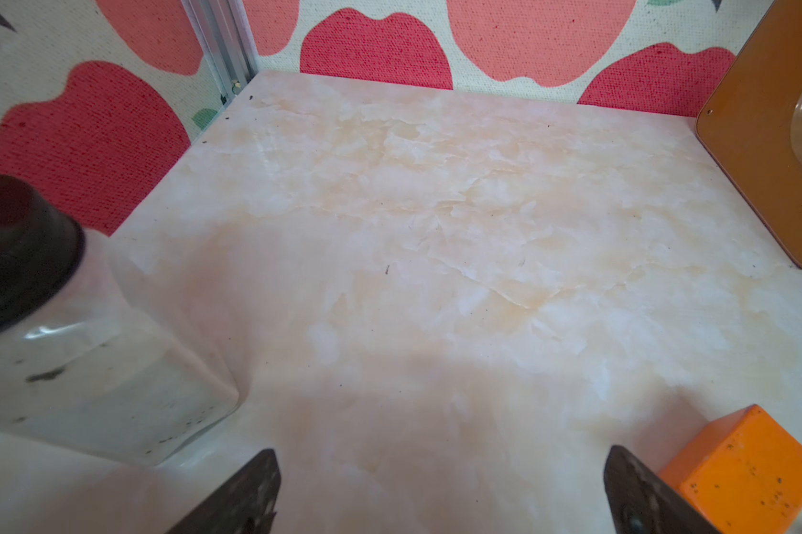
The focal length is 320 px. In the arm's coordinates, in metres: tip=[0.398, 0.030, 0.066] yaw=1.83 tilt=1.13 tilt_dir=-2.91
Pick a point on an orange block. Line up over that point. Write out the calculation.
Orange block: at (744, 476)
Going straight down, the gripper lands at: (430, 489)
Offset right in the image: about 0.120 m
Offset up in the image: about 0.001 m
Image right, in the arm's axes = (cos(yaw), sin(yaw)) = (cos(1.83), sin(1.83)) = (-0.256, 0.967)
Image up, in the arm's axes = (-sin(yaw), cos(yaw)) = (-0.967, -0.256)
Move = offset right * image right + offset up * image up = 0.120 * (-0.256, 0.967) + 0.001 * (-0.967, -0.256) = (-0.032, 0.116) m
New position = tip + move = (0.398, 0.030) + (-0.032, 0.116) = (0.366, 0.146) m
Length of the move = sqrt((-0.032)^2 + 0.116^2) = 0.120 m
Lined up before moving (within 0.02 m)? 0.120 >= 0.02, so no
